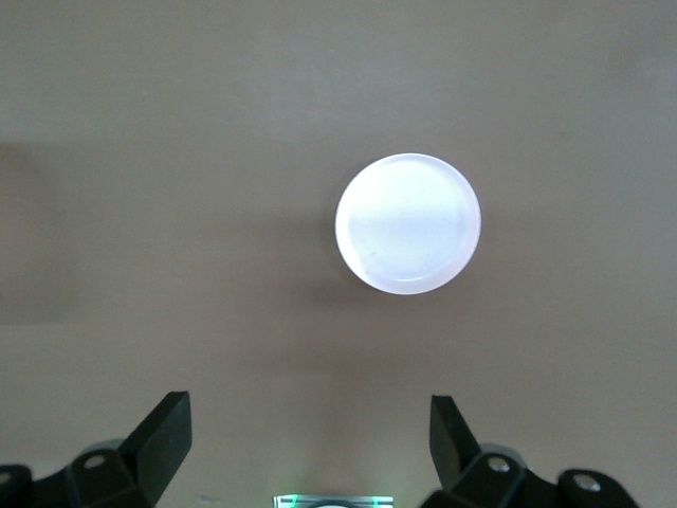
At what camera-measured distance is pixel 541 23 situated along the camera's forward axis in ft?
1.572

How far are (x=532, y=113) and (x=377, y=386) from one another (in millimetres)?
425

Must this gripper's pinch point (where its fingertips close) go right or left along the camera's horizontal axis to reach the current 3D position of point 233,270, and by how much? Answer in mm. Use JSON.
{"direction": "left", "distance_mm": 139}

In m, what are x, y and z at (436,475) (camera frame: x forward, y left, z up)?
(0.638, -0.149, -0.345)

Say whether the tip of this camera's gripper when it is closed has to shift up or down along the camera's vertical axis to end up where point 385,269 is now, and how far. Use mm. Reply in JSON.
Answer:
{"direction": "up", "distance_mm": 41}

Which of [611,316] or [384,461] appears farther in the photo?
[384,461]

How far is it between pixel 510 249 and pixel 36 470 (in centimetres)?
82.0

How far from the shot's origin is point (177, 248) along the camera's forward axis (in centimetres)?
56.4

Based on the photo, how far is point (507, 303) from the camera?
56.6 centimetres

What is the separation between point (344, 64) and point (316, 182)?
0.148 m

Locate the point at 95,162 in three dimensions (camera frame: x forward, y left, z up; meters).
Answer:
(0.539, 0.326, 0.124)

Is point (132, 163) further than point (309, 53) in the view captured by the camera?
Yes

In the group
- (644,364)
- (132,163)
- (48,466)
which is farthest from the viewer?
(48,466)

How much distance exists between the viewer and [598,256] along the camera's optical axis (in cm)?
54.5

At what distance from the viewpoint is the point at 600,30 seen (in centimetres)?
47.8

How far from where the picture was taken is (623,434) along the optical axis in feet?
1.987

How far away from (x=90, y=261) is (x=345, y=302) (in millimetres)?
365

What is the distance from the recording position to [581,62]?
1.601ft

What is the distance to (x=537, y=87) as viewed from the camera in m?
0.497

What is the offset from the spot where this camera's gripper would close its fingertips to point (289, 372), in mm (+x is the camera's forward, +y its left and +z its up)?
(440, 66, -112)

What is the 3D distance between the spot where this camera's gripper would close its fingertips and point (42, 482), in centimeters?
8.8

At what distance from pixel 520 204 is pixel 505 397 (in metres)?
0.283

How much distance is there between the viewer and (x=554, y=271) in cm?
55.3

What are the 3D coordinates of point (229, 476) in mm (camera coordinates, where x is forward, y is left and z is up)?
(654, 181, -356)

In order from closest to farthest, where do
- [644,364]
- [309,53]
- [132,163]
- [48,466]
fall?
[309,53], [132,163], [644,364], [48,466]

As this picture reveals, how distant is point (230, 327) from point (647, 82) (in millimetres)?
625
